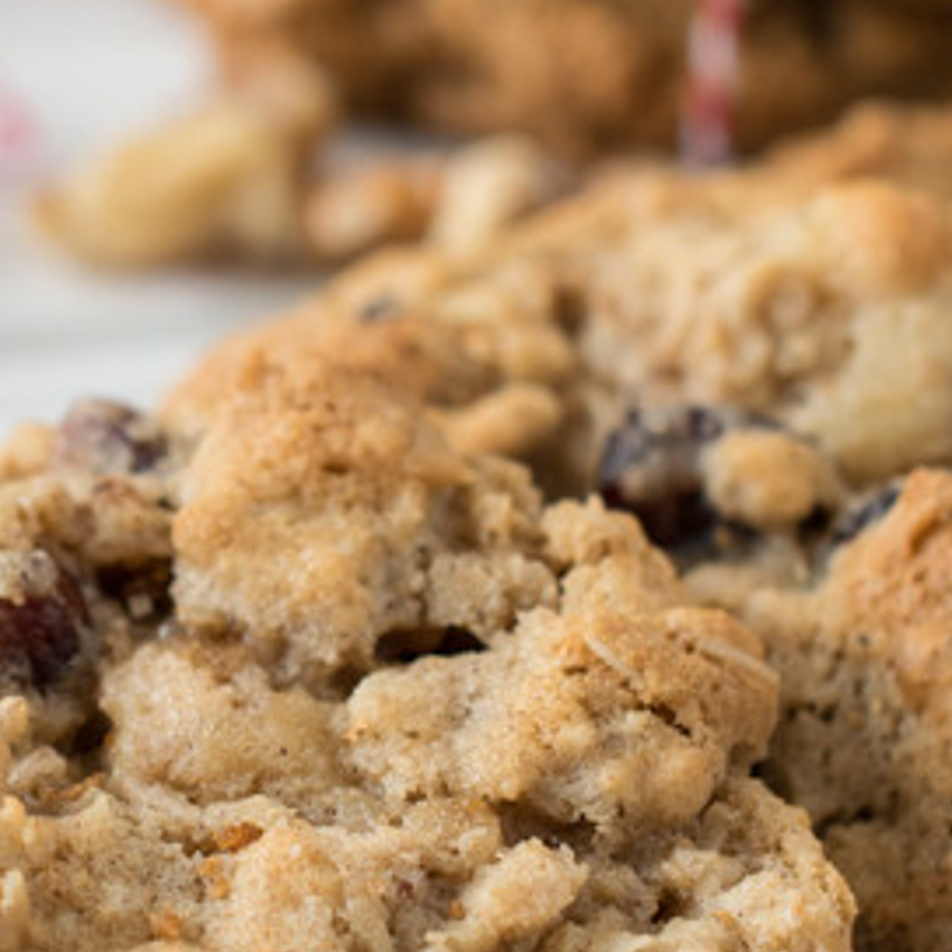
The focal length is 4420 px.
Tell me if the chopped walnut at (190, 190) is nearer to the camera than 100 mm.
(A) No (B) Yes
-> (A)
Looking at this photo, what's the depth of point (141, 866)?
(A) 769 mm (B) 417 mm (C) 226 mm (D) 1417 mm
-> (C)
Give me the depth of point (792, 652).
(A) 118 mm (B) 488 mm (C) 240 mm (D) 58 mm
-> (C)
